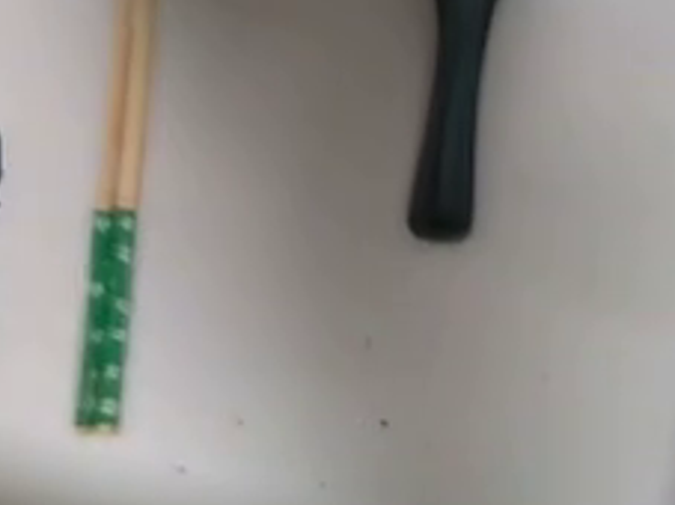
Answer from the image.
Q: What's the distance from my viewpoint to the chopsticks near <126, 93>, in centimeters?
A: It's roughly 33.6 cm from the lens.
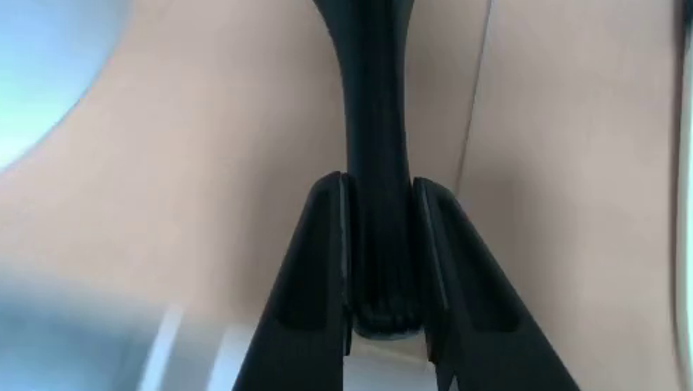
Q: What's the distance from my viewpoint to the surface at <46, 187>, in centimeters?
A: It's roughly 19.2 cm from the lens.
